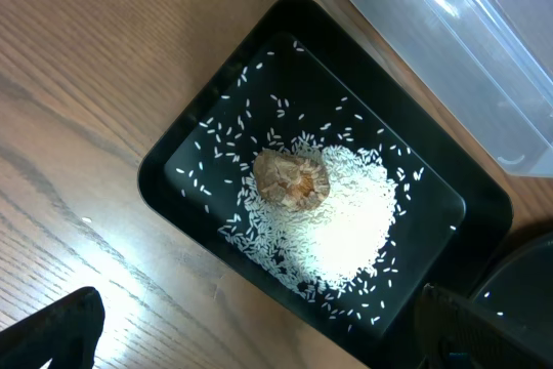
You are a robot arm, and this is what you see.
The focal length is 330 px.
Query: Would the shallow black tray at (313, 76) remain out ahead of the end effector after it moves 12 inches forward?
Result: No.
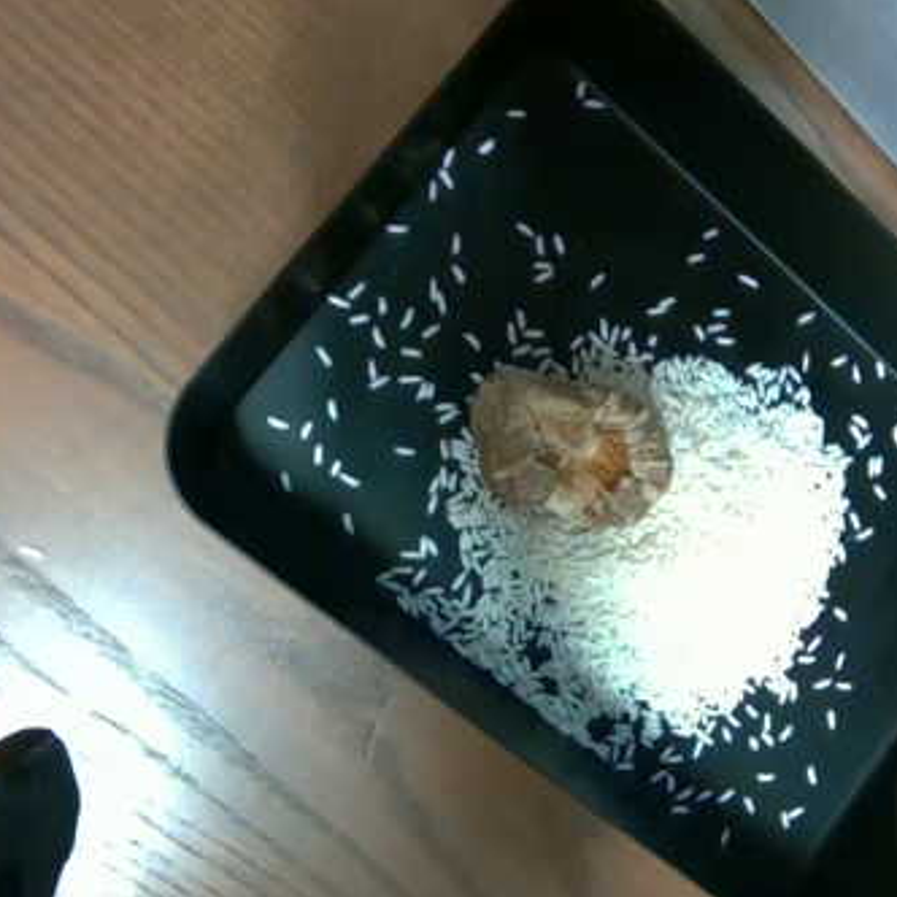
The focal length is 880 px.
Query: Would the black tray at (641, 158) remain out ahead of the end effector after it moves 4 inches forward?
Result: Yes.
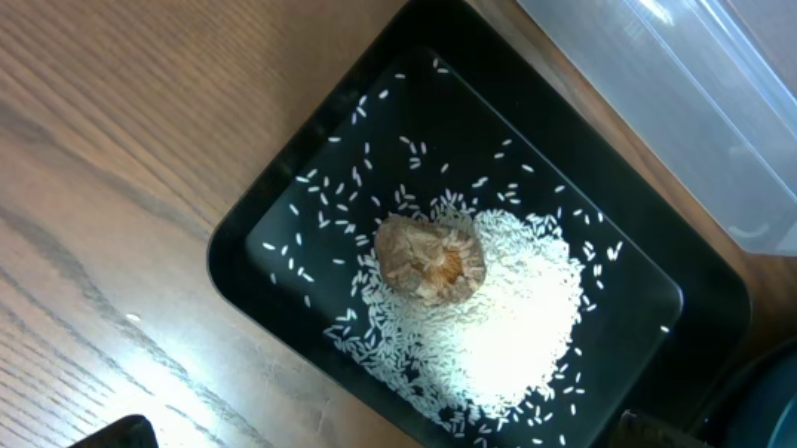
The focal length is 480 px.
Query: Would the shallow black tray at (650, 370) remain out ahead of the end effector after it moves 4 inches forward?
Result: Yes.
